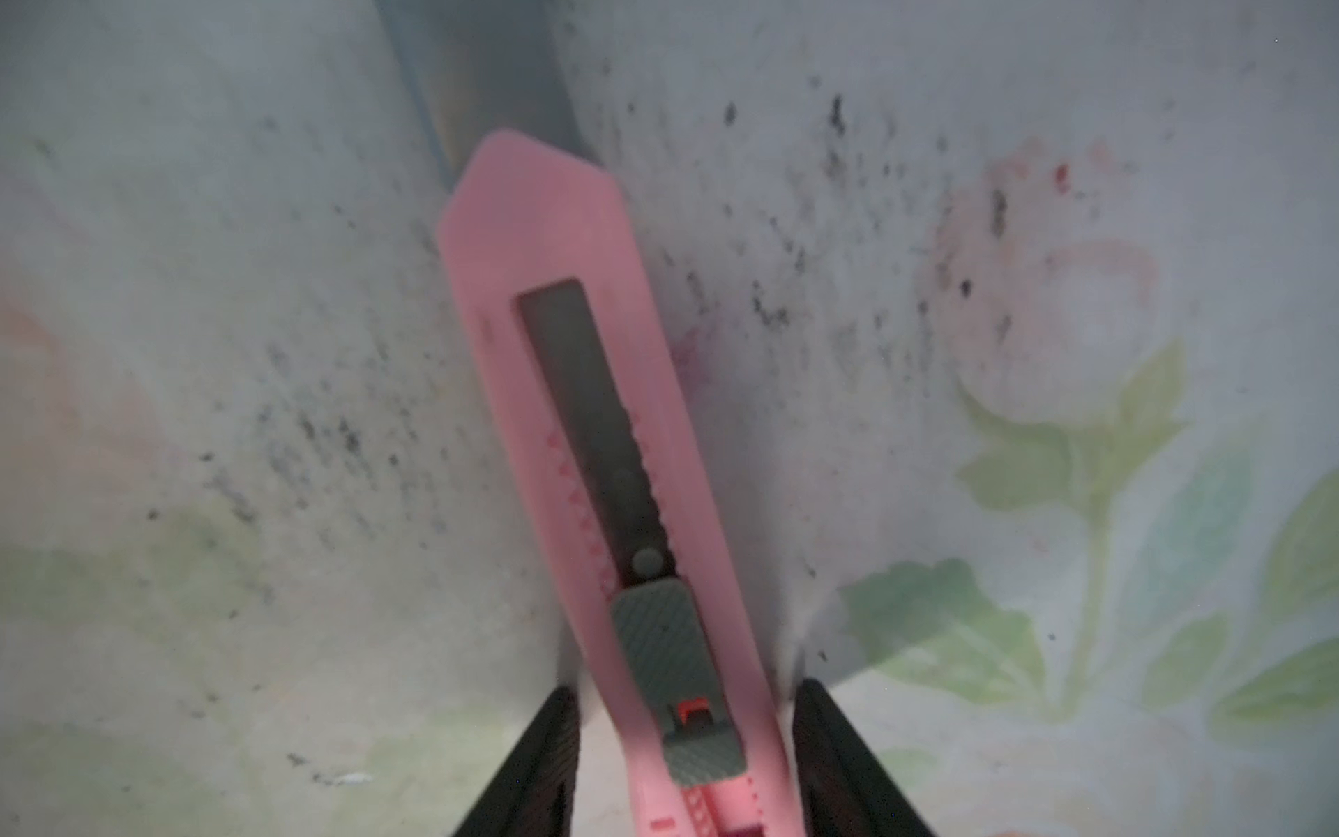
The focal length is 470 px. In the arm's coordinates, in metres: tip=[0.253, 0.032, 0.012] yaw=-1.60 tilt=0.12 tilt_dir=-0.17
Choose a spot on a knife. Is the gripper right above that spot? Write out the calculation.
Knife: pixel (617, 471)
Going straight down, the gripper lands at: (675, 708)
Offset right in the image ≈ -0.009 m
Offset up in the image ≈ 0.049 m
Image right, in the arm's axes = (cos(yaw), sin(yaw)) = (cos(-1.60), sin(-1.60)) = (-0.029, -1.000)
Image up, in the arm's axes = (-sin(yaw), cos(yaw)) = (1.000, -0.029)
Move = offset right · image right + offset up · image up = -0.009 · (-0.029, -1.000) + 0.049 · (1.000, -0.029) = (0.049, 0.008) m
Goal = tip + move = (0.253, 0.032) + (0.049, 0.008) = (0.302, 0.040) m
Distance to move = √(0.049² + 0.008²) = 0.050 m
Lined up (within 0.02 m)? 0.050 ≥ 0.02, so no
